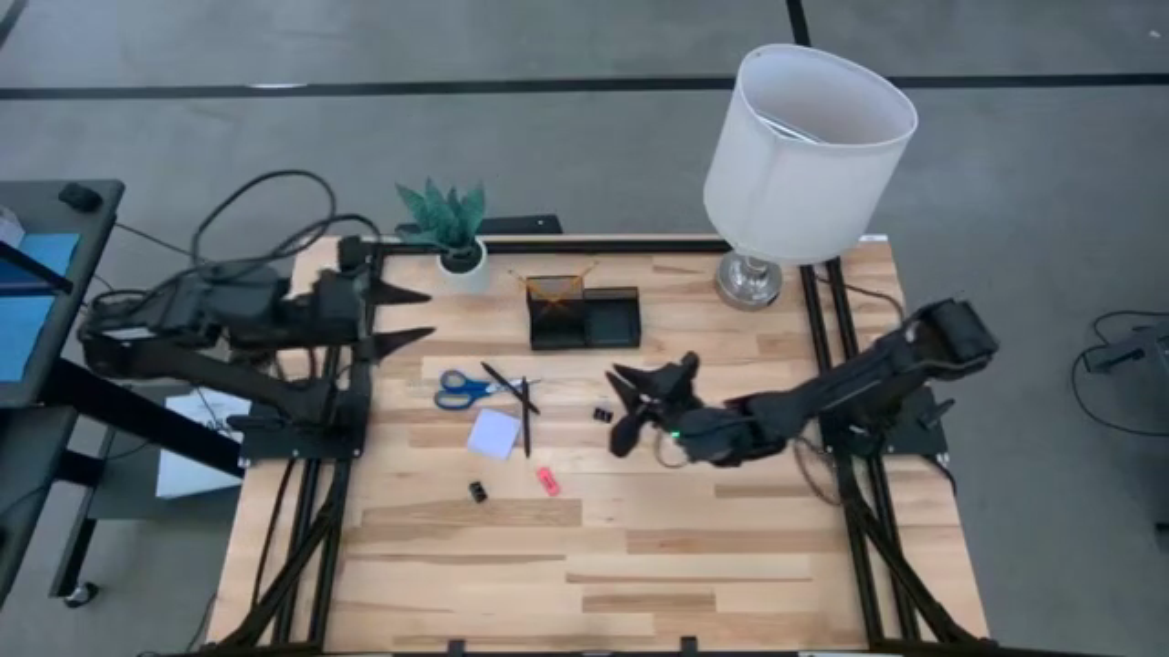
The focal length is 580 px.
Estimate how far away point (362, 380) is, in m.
0.620
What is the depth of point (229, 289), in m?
0.546
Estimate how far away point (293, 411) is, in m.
0.873
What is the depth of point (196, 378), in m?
0.812
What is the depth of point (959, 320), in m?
0.663
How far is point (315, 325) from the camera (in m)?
0.605
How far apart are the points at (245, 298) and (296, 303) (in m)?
0.082
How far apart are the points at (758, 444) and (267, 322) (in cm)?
58.5
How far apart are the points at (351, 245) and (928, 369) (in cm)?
66.9
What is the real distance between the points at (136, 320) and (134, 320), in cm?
0.4
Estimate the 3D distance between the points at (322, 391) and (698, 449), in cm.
59.1
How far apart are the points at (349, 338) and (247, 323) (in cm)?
10.6
